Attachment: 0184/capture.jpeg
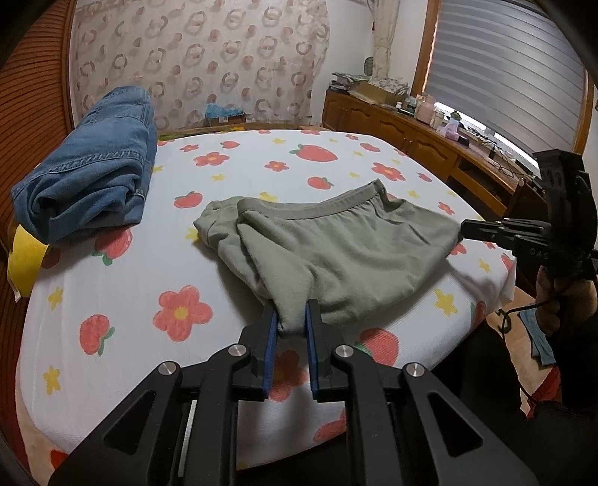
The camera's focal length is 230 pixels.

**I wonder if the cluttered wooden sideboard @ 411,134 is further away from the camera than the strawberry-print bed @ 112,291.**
Yep.

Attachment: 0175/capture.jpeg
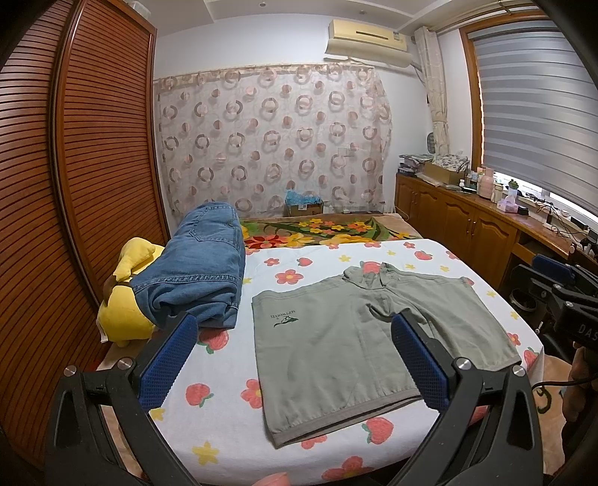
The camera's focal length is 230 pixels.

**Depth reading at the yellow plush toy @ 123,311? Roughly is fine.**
440 mm.

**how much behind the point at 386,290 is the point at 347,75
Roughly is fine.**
1271 mm.

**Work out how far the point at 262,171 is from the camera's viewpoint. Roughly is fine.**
1991 mm.

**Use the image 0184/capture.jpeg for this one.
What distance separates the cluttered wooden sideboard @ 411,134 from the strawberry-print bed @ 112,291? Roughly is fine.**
1660 mm.

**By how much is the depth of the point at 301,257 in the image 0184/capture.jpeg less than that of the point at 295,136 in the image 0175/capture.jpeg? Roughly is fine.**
1742 mm.

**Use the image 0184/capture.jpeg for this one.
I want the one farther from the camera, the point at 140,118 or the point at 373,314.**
The point at 140,118.

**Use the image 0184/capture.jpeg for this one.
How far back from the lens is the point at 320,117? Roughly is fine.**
2003 mm.

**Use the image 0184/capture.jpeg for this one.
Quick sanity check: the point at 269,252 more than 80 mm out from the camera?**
Yep.

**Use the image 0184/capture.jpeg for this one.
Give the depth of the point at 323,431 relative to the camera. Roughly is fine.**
103 mm.

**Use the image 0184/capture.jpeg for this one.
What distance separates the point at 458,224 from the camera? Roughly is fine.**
192 mm.

